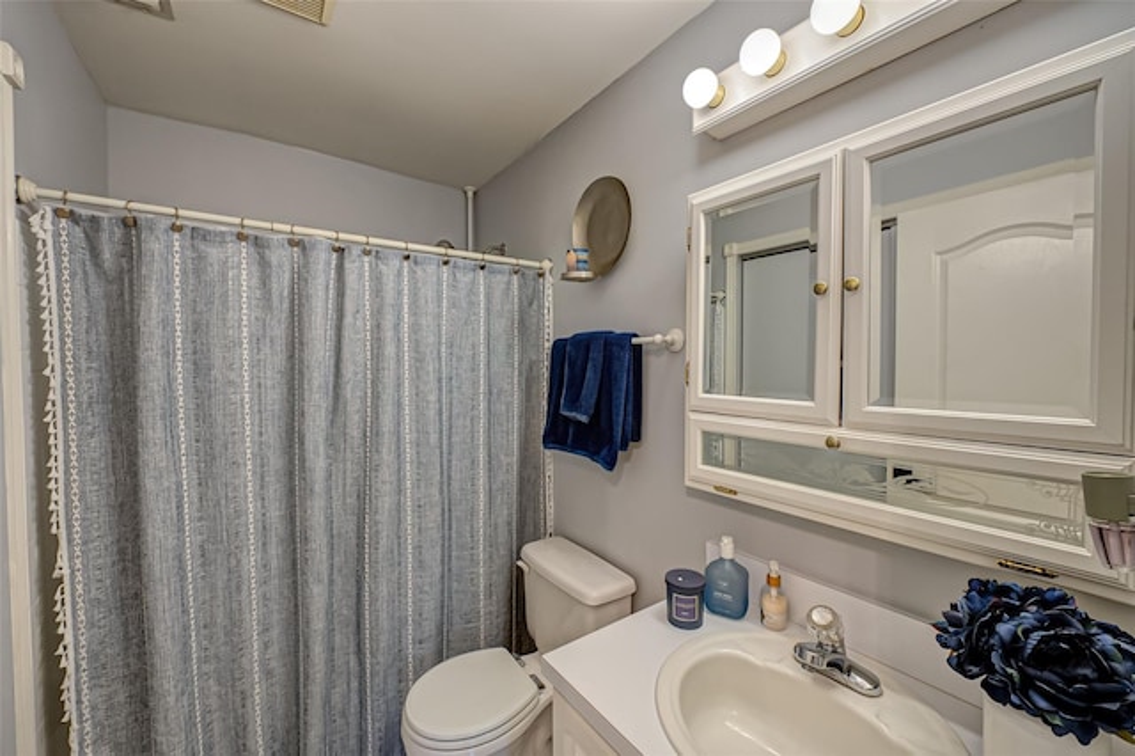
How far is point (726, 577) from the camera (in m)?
1.09
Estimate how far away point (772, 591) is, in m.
1.02
